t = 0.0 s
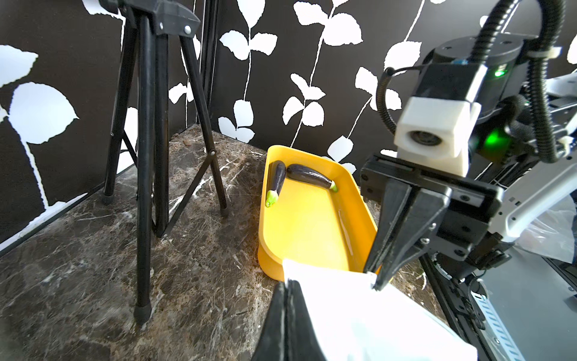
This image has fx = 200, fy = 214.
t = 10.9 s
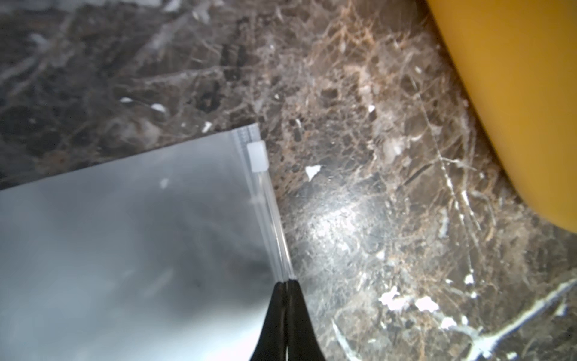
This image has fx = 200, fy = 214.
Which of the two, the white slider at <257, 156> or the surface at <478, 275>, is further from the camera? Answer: the surface at <478, 275>
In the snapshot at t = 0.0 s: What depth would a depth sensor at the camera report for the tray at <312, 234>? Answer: 45.6 cm
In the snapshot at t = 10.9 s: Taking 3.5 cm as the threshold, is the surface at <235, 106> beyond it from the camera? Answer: yes
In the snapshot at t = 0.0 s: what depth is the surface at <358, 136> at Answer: 69.0 cm
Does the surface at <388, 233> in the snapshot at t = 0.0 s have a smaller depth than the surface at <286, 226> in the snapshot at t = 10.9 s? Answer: no
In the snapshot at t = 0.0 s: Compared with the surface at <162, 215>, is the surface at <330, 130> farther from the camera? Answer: yes
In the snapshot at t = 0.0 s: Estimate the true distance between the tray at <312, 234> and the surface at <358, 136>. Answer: 39.3 cm
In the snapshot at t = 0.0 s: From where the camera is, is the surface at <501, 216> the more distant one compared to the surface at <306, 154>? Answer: no
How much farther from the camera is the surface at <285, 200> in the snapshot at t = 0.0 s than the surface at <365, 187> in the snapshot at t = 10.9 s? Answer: 41.6 cm
